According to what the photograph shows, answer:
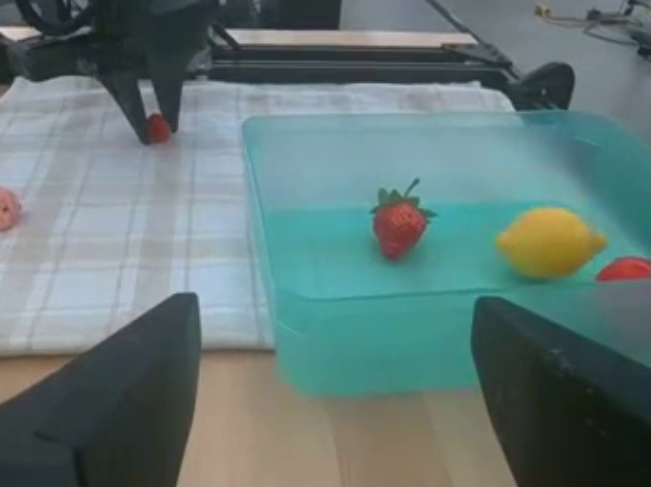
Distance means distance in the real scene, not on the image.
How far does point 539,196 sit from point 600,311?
0.195 meters

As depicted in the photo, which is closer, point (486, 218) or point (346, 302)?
point (346, 302)

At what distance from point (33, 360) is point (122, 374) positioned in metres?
0.264

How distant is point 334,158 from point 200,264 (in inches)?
4.73

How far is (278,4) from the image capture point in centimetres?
236.5

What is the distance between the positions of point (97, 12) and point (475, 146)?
28.4 centimetres

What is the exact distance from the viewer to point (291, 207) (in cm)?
43.3

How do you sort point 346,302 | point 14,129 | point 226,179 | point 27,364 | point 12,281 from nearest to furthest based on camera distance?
point 346,302, point 27,364, point 12,281, point 226,179, point 14,129

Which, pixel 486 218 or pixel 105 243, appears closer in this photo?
pixel 105 243

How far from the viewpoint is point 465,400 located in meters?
0.312

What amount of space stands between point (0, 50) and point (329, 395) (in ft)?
1.622

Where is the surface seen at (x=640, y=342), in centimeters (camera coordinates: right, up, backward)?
(15.2, -4.8, -31.2)

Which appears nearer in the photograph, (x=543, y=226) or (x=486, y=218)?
(x=543, y=226)

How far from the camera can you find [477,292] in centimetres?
26.7

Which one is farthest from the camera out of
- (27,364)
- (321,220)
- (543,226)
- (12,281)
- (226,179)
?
(226,179)

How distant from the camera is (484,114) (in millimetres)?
440

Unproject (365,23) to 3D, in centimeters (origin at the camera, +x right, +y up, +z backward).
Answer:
(21.6, 123.6, -346.5)

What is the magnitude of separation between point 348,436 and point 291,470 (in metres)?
0.032

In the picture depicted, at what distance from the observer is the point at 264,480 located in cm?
26.5

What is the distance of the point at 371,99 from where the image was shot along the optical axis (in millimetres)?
601

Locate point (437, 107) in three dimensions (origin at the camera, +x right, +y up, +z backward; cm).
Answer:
(10.4, 12.9, -59.1)

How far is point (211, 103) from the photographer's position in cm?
56.7

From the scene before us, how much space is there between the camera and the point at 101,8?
1.367 feet
